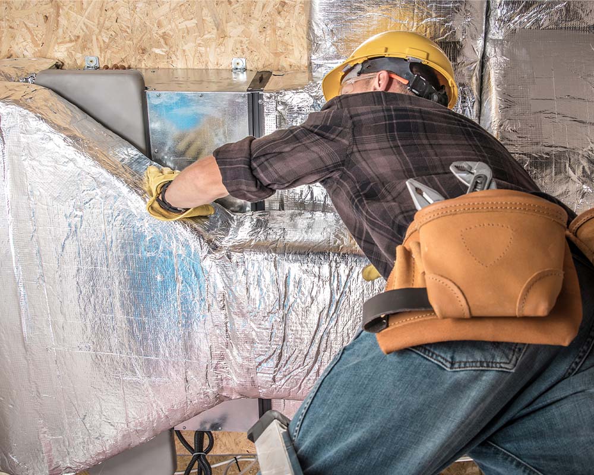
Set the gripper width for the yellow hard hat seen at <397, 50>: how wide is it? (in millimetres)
260 millimetres

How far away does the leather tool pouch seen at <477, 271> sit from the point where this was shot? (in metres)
1.268 metres

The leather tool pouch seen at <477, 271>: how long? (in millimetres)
369 millimetres

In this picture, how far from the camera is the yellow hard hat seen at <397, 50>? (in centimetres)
181.6 centimetres

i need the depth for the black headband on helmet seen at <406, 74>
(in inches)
68.0 inches

